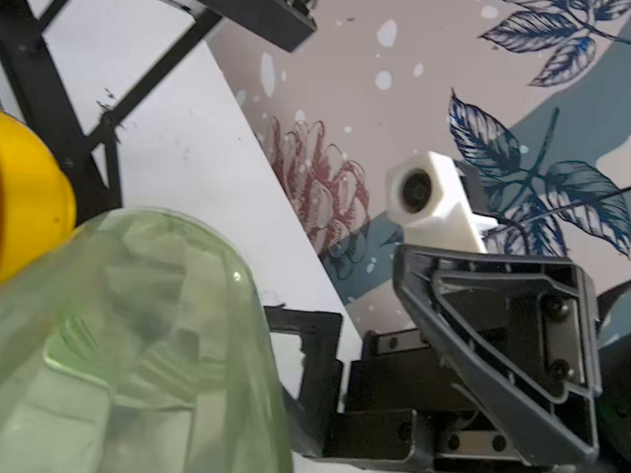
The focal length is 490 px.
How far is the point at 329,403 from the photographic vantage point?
9.42 inches

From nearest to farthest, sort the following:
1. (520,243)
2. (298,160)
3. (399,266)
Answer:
(399,266) < (520,243) < (298,160)

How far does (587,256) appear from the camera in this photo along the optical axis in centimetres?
62.5

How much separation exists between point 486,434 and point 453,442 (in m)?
0.017

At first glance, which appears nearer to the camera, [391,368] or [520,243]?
[391,368]

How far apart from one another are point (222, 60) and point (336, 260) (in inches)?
14.77

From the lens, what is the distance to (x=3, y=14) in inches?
14.23

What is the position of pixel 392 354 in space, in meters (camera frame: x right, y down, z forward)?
(0.037, 0.054, 0.245)

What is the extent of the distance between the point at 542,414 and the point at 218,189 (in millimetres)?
480

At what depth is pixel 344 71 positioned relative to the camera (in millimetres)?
736

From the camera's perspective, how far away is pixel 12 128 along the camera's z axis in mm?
233

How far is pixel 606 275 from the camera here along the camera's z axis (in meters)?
0.619

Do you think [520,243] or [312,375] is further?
[520,243]

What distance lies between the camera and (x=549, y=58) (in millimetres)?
616

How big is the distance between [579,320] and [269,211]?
517mm

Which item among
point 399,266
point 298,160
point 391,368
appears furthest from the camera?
point 298,160

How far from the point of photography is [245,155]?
2.234ft

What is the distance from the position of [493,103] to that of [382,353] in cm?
49.4

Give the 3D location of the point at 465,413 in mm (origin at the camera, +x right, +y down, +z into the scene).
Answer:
(62, 69, 209)

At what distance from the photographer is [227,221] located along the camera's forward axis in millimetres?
563

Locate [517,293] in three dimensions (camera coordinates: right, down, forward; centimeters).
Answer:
(7.1, 1.9, 17.8)

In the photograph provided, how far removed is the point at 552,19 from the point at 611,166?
0.595 ft
